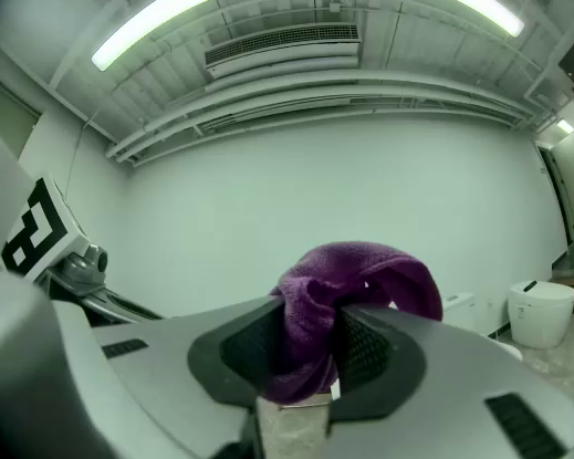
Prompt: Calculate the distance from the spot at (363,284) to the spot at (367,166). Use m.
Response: 1.57 m

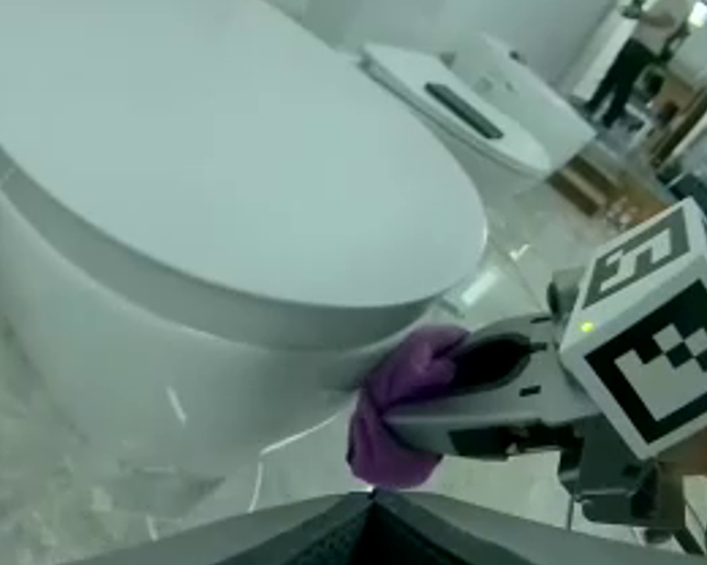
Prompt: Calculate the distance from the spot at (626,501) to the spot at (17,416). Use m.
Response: 0.70 m

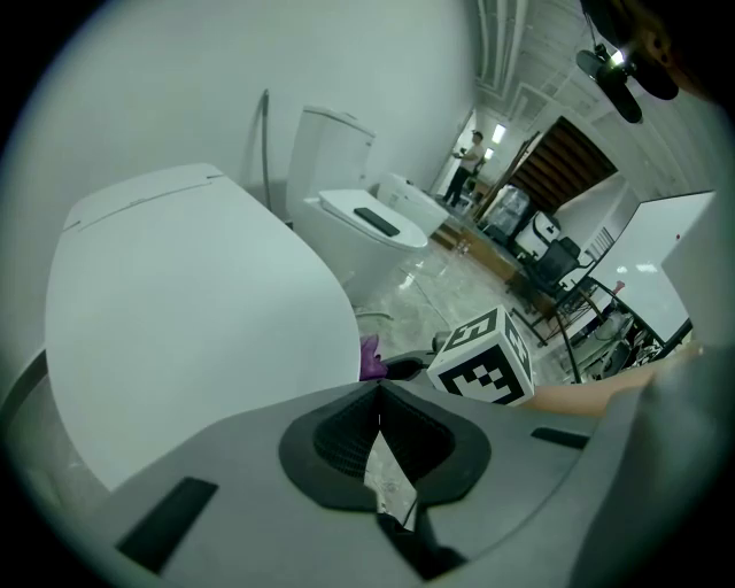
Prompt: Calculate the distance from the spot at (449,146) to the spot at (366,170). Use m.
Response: 2.56 m

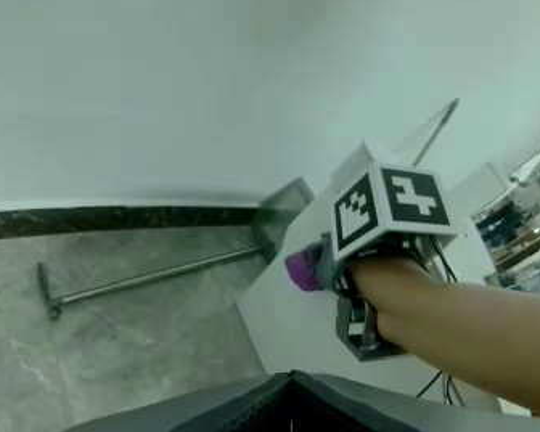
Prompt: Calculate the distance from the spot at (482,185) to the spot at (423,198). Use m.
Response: 0.86 m

